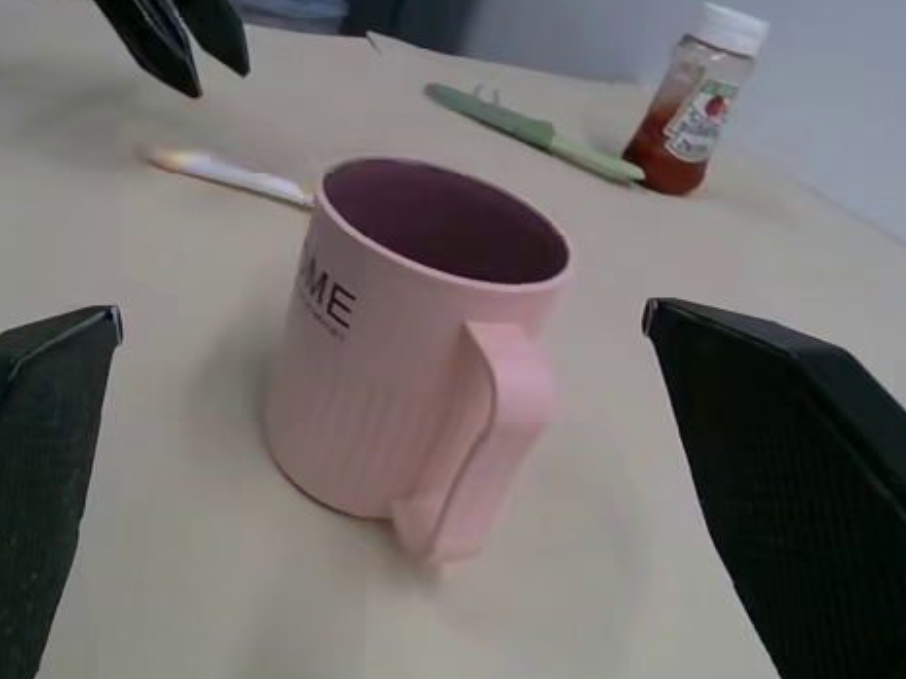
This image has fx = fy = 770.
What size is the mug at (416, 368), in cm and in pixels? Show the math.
True span ≈ 11.7 cm
Edges: (379, 521), (465, 173)
Span in pixels = √((465 − 379)² + (521 − 173)²) = 358 px
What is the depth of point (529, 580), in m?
0.240
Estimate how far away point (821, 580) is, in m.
0.067
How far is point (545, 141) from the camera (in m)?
0.633
